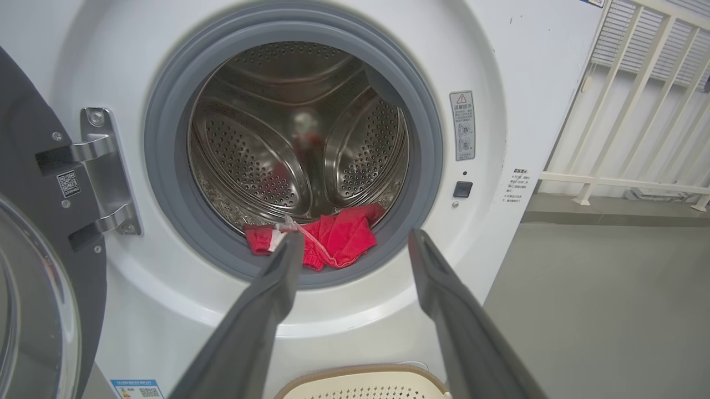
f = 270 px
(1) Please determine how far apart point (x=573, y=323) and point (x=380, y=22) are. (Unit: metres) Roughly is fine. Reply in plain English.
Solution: The distance of point (x=573, y=323) from point (x=380, y=22) is about 0.93 metres.
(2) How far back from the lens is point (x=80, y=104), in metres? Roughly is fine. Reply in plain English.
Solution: Along the camera's viewing axis, point (x=80, y=104) is 0.23 metres out.
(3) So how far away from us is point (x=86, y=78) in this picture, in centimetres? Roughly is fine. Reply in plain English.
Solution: The distance from the camera to point (x=86, y=78) is 22 centimetres.
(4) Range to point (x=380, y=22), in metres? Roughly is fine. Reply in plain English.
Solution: The estimated depth of point (x=380, y=22) from the camera is 0.24 metres.
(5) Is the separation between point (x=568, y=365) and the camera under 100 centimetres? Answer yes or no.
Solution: Yes
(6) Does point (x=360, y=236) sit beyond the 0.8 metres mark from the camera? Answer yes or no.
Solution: No
